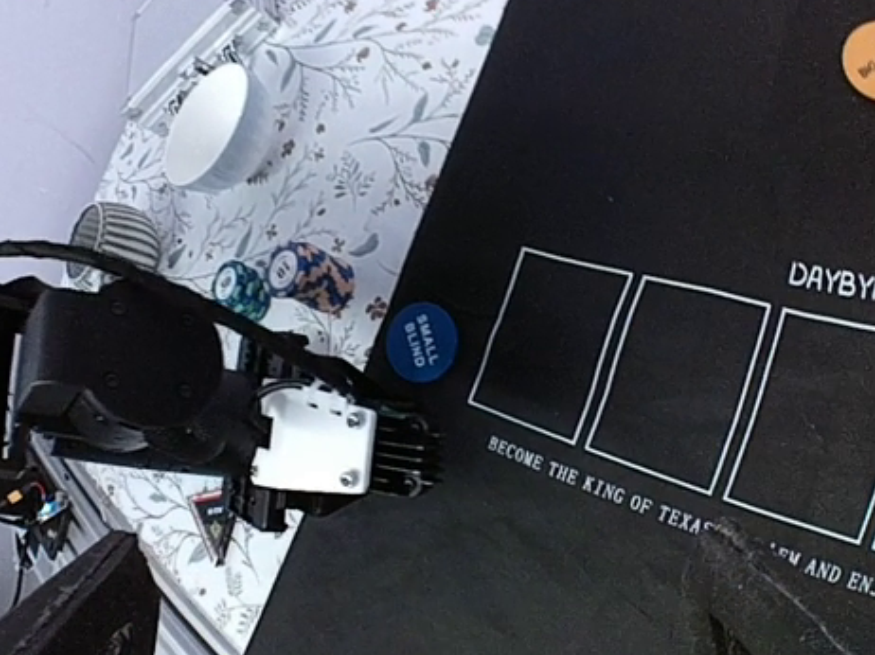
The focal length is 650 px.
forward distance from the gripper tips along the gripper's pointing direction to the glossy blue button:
26 centimeters.
